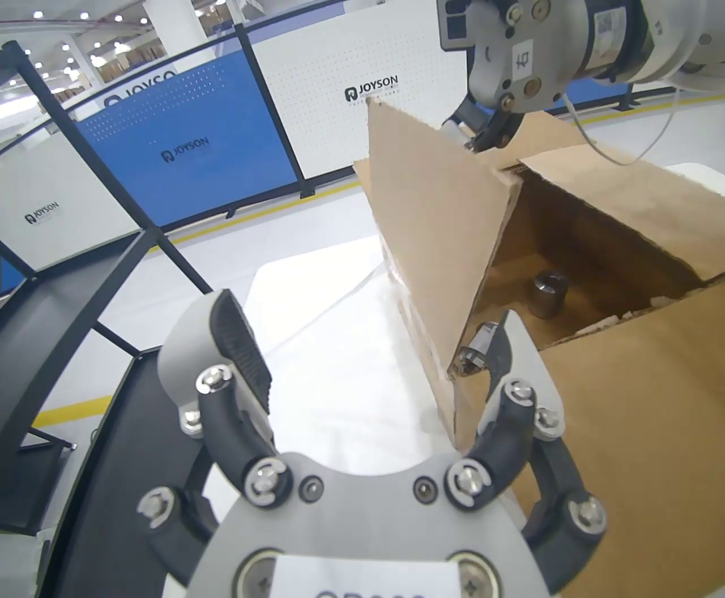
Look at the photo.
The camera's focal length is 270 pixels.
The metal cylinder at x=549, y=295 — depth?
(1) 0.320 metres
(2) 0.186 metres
(1) 0.320 metres
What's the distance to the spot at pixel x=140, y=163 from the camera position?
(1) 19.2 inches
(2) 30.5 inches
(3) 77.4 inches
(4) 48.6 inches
(3) 77.4 inches
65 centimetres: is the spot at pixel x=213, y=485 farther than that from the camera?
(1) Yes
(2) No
(2) No
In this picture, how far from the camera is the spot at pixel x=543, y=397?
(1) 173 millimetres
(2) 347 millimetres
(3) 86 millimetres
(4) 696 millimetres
(3) 86 millimetres
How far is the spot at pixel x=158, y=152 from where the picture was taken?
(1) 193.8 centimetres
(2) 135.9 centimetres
(1) 193.8 centimetres
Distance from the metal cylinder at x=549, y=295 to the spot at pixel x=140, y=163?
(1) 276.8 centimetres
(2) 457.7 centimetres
(1) 276.8 centimetres
